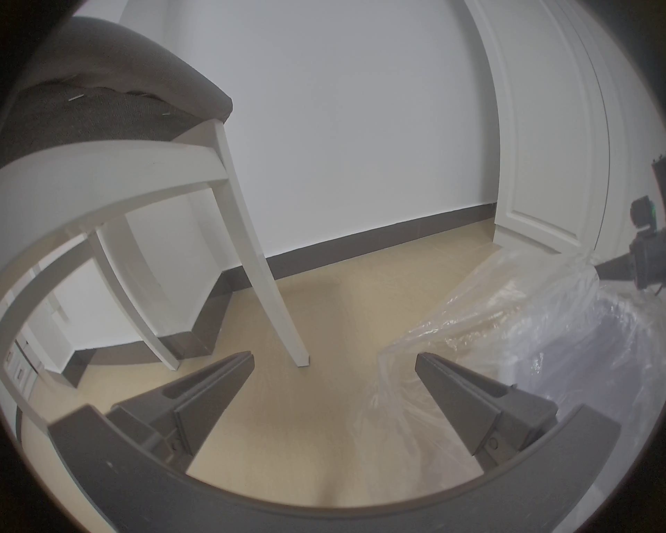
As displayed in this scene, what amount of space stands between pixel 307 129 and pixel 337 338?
591 mm

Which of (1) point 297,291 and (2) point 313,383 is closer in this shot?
(2) point 313,383

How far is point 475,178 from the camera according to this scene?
0.676m

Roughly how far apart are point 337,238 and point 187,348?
1.903 feet

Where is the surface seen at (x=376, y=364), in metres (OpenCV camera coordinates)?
(0.085, 0.189, 0.314)

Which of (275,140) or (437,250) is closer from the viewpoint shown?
(275,140)

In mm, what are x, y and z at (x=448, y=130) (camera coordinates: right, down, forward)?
(479, -564, 545)

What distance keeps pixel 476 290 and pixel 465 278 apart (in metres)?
0.062

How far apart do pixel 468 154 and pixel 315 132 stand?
0.700 meters

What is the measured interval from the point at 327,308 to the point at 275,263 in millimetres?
271

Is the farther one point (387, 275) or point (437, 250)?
point (437, 250)

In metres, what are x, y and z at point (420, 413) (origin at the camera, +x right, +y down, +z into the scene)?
(0.139, 0.232, 0.216)

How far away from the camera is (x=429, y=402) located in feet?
0.740

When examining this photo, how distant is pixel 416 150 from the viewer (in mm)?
562

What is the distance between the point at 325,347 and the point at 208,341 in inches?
12.10

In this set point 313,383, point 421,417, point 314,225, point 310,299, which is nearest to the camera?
point 421,417

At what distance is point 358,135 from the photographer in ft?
1.638

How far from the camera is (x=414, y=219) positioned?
691 mm

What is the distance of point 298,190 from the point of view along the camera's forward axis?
54.0 centimetres

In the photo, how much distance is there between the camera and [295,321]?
0.455 metres

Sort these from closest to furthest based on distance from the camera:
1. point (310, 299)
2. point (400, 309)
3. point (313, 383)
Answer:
point (313, 383) → point (400, 309) → point (310, 299)

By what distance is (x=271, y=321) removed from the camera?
0.879 feet

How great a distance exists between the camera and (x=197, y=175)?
11.4cm
